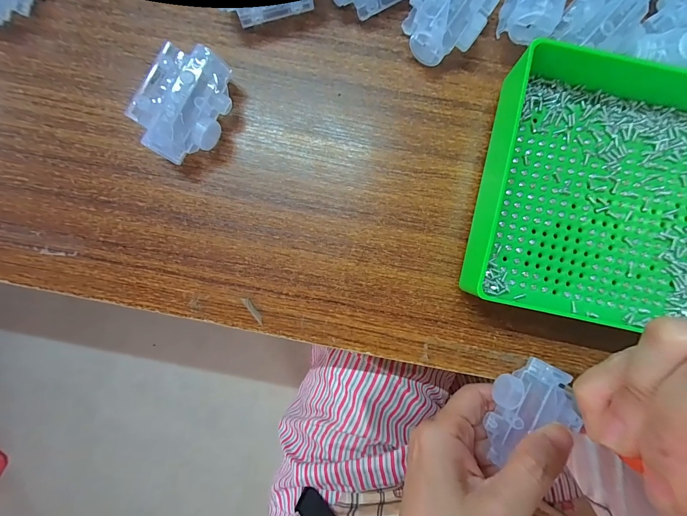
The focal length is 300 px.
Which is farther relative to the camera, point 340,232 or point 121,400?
point 121,400

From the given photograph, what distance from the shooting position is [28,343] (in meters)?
0.821

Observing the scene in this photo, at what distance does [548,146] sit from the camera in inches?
7.58

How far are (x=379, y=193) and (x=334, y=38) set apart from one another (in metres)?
0.111

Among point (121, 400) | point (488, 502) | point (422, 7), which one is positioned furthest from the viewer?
point (121, 400)

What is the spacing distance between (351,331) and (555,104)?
7.76 inches

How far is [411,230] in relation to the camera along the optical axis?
205 millimetres

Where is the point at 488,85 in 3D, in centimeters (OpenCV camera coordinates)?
(9.9, -11.9, 20.5)

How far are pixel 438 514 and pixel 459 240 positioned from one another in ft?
0.520

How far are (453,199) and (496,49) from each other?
0.106 m

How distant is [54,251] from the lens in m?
0.202

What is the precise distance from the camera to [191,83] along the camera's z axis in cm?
17.7

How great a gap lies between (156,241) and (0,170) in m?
0.117

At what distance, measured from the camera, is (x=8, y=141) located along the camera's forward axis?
203 millimetres

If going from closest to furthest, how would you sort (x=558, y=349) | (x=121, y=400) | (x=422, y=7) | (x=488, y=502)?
(x=488, y=502)
(x=422, y=7)
(x=558, y=349)
(x=121, y=400)

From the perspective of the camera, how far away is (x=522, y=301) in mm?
190

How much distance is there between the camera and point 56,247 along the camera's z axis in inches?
7.94

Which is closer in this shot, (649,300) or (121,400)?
(649,300)

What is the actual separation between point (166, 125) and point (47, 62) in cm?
11.2

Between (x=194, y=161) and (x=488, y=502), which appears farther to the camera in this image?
(x=194, y=161)

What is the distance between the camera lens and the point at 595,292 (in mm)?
191

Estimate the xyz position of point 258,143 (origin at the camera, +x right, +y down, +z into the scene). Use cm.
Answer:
(-5.8, -7.9, 20.4)

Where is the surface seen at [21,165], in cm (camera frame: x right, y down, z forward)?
(-21.8, -6.3, 20.3)
